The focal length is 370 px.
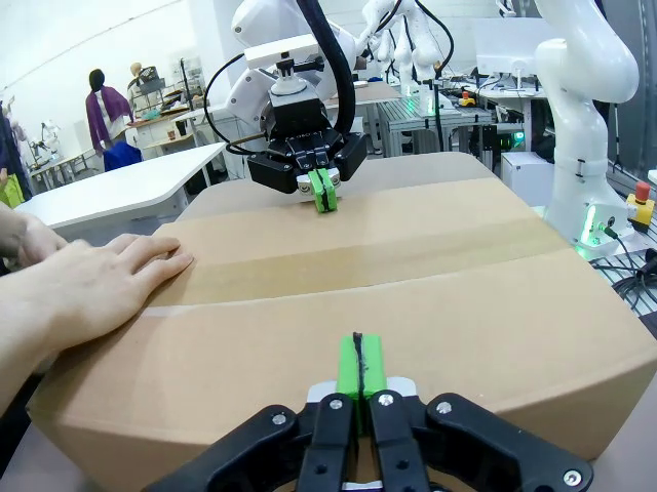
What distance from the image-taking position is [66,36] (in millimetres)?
3712

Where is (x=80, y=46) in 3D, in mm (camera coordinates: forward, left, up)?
(3856, 3457, 2859)

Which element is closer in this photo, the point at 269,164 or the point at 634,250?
the point at 269,164

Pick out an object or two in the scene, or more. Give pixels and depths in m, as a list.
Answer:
- box [432, 309]: 0.193 m

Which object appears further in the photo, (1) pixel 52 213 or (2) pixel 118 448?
(1) pixel 52 213

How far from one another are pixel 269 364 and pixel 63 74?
5.965m

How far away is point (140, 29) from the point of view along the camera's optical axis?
394.9cm

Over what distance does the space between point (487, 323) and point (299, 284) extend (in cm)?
11.8

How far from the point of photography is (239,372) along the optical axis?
0.165m

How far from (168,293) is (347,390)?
7.13 inches

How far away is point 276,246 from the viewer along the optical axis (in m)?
0.284

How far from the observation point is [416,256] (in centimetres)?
24.3

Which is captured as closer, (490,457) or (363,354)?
(490,457)

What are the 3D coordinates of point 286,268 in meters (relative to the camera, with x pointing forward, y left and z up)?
(0.256, 0.027, -0.013)

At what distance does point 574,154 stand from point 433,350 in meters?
0.594

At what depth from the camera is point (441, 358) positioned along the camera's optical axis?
164mm

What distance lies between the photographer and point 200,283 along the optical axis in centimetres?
25.4

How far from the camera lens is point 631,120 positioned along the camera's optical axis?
2.563 metres
